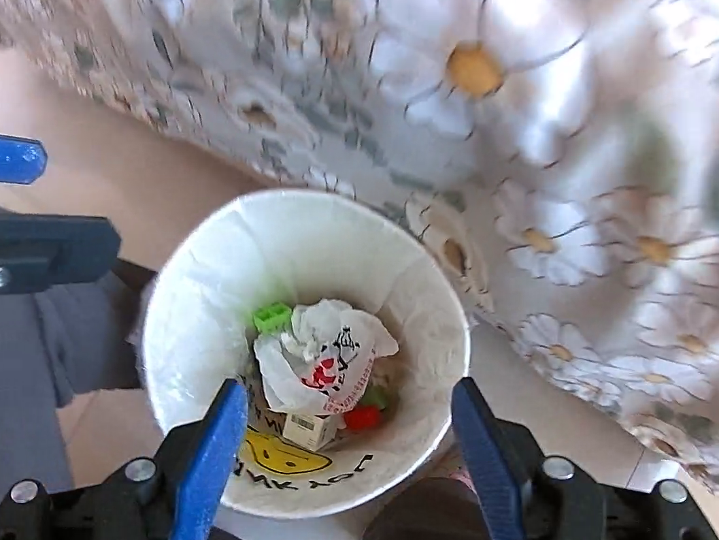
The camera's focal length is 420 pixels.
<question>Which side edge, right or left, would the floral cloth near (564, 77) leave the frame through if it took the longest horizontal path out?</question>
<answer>left</answer>
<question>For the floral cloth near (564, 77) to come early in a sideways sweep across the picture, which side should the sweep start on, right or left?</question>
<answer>right</answer>
